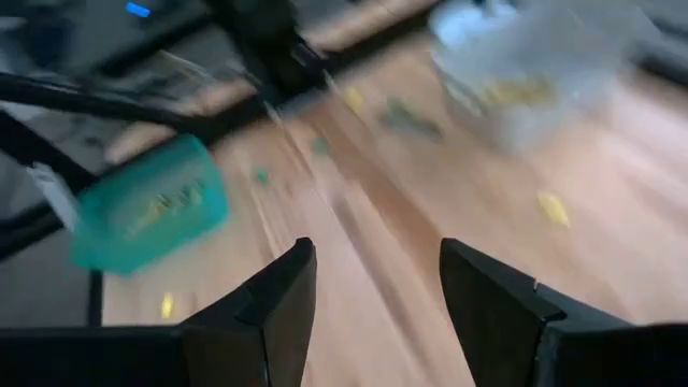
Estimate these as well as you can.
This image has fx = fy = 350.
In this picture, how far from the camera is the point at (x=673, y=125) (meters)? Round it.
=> 0.37 meters
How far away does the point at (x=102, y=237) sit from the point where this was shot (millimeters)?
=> 467 millimeters
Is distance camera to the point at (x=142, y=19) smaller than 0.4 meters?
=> no
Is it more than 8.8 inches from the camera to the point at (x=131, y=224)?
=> yes
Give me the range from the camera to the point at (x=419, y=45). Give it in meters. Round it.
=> 0.58 meters
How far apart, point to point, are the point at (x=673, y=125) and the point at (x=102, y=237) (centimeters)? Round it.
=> 70 centimeters
